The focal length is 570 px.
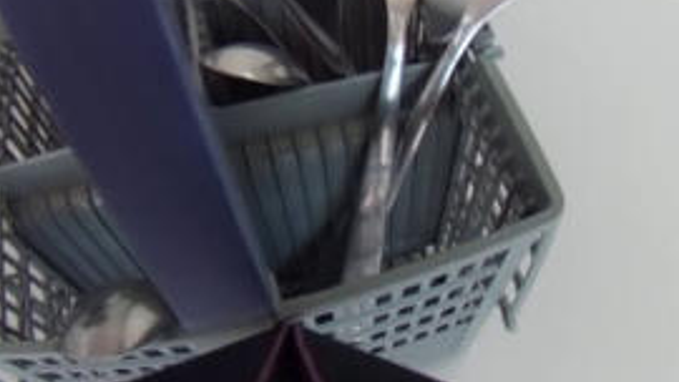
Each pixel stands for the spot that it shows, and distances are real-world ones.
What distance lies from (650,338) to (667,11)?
227 mm

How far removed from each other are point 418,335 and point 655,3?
0.983ft

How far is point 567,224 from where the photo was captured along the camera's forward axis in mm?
248

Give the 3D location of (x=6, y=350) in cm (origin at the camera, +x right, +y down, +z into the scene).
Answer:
(-8.4, 4.1, 12.4)

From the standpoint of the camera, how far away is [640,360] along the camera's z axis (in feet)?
0.695

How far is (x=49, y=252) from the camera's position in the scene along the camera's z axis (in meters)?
0.173

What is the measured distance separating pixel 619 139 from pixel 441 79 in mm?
162

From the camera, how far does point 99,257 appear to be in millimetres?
181

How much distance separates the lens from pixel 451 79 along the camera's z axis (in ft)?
0.552

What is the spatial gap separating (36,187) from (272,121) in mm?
79

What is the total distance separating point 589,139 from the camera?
0.272m

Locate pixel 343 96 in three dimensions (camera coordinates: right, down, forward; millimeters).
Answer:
(1, -28, 166)

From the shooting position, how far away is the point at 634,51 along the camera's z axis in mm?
305

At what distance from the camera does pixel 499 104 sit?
154 millimetres

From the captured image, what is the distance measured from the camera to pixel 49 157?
0.519 feet

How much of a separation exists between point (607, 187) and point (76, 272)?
0.774 feet

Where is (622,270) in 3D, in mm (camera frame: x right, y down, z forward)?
(128, 35, 234)
